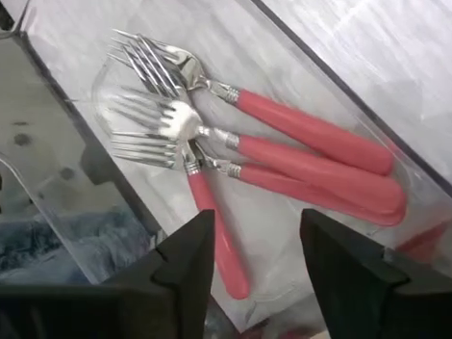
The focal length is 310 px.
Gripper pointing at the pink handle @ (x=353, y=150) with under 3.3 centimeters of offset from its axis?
no
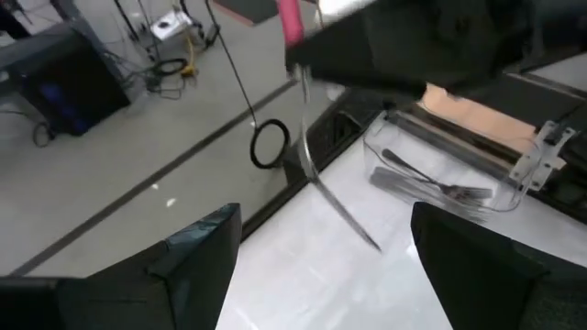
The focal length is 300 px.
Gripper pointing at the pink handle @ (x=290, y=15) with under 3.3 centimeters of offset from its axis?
no
